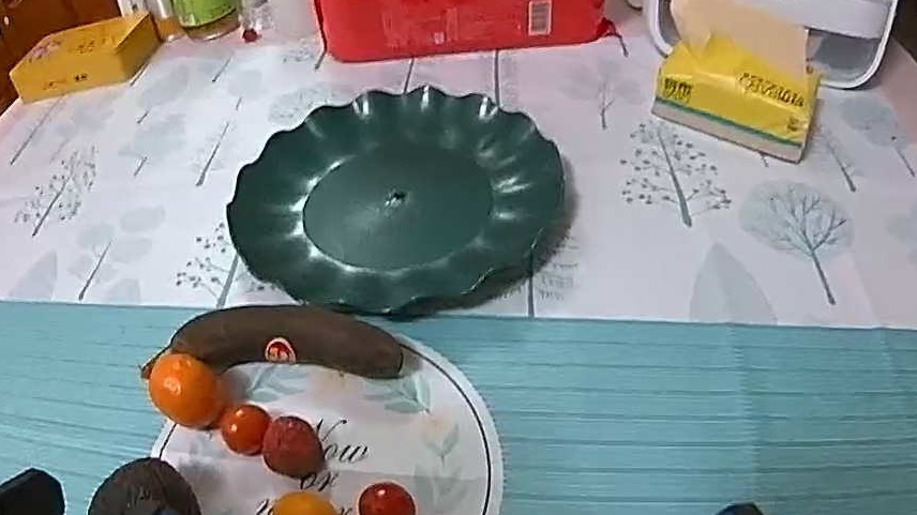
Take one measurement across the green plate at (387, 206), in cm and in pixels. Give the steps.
Actual size ≈ 24.1 cm
Opposite edges: (231, 235), (562, 163)
Size in the image = √((562 − 231)² + (235 − 163)²) = 339 px
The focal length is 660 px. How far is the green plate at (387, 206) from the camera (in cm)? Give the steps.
Depth = focal length × actual size / size in the image = 660 × 24.1 / 339 = 46.9 cm
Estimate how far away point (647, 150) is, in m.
0.499
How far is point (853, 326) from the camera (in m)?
0.375
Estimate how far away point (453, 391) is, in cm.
37.3
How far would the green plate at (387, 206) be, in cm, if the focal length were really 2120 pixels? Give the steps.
Depth = focal length × actual size / size in the image = 2120 × 24.1 / 339 = 150.7 cm
